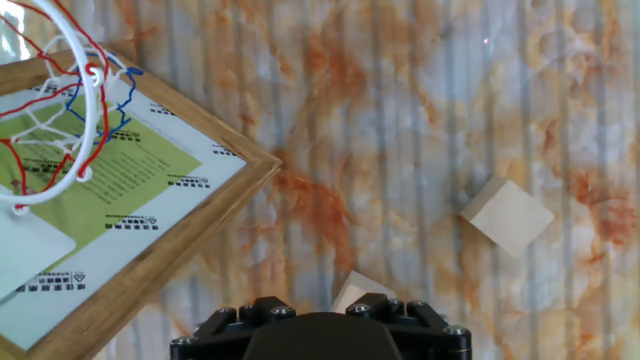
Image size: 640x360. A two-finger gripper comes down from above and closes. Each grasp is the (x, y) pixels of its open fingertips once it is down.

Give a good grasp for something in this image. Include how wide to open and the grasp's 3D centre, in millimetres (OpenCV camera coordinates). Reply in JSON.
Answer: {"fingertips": [[473, 242], [537, 188]], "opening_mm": 85, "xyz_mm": [192, 31, 479]}

